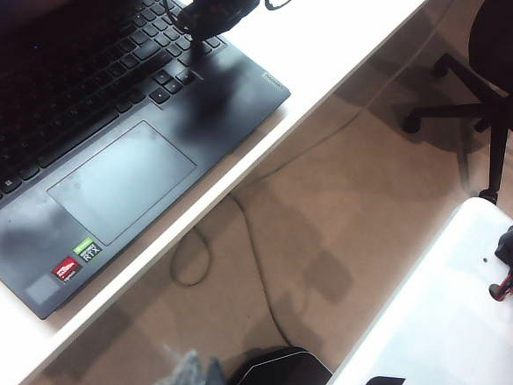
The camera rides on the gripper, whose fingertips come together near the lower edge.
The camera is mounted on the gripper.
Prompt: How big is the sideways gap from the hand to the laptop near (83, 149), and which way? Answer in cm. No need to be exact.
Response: left: 14 centimetres

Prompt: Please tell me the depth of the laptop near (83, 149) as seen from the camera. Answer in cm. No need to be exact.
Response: 39 centimetres

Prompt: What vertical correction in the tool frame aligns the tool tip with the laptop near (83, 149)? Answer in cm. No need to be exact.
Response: down: 6 centimetres

